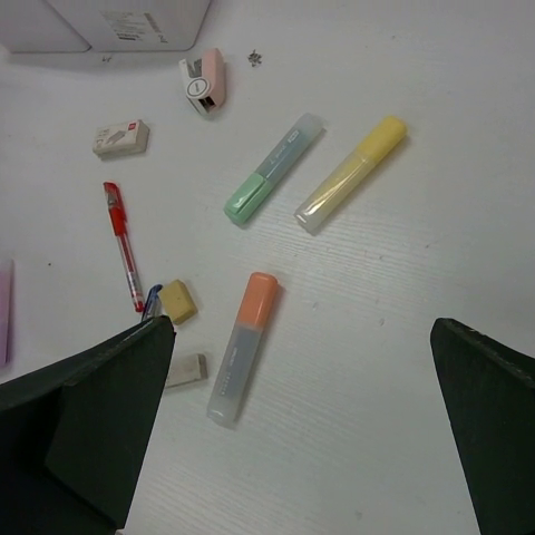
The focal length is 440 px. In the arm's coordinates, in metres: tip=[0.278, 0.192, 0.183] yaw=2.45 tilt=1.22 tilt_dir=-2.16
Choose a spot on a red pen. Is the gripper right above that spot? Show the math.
Red pen: pixel (116, 208)
Spot straight below the gripper: (373, 379)
Error right in the image: about -0.238 m
Error up in the image: about 0.168 m
Image right, in the arm's axes = (cos(yaw), sin(yaw)) = (cos(2.45), sin(2.45)) = (-0.770, 0.638)
Image up, in the arm's axes = (-sin(yaw), cos(yaw)) = (-0.638, -0.770)
Move = error right * image right + error up * image up = -0.238 * (-0.770, 0.638) + 0.168 * (-0.638, -0.770) = (0.076, -0.281) m
Target = tip + move = (0.278, 0.192) + (0.076, -0.281) = (0.354, -0.089) m
Length of the move = sqrt(0.076^2 + (-0.281)^2) = 0.291 m
Lined up (within 0.02 m)? 0.291 >= 0.02, so no
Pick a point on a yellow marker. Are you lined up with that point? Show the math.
Yellow marker: pixel (390, 130)
Spot straight below the gripper: (373, 379)
Error right in the image: about 0.028 m
Error up in the image: about 0.193 m
Image right, in the arm's axes = (cos(yaw), sin(yaw)) = (cos(2.45), sin(2.45)) = (-0.770, 0.638)
Image up, in the arm's axes = (-sin(yaw), cos(yaw)) = (-0.638, -0.770)
Move = error right * image right + error up * image up = 0.028 * (-0.770, 0.638) + 0.193 * (-0.638, -0.770) = (-0.145, -0.131) m
Target = tip + move = (0.278, 0.192) + (-0.145, -0.131) = (0.133, 0.061) m
Length of the move = sqrt((-0.145)^2 + (-0.131)^2) = 0.195 m
Lined up (within 0.02 m)? 0.195 >= 0.02, so no
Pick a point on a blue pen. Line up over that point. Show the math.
Blue pen: pixel (153, 300)
Spot straight below the gripper: (373, 379)
Error right in the image: about -0.186 m
Error up in the image: about 0.073 m
Image right, in the arm's axes = (cos(yaw), sin(yaw)) = (cos(2.45), sin(2.45)) = (-0.770, 0.638)
Image up, in the arm's axes = (-sin(yaw), cos(yaw)) = (-0.638, -0.770)
Move = error right * image right + error up * image up = -0.186 * (-0.770, 0.638) + 0.073 * (-0.638, -0.770) = (0.097, -0.175) m
Target = tip + move = (0.278, 0.192) + (0.097, -0.175) = (0.375, 0.017) m
Length of the move = sqrt(0.097^2 + (-0.175)^2) = 0.200 m
Already lined up (within 0.02 m)? 0.200 >= 0.02, so no
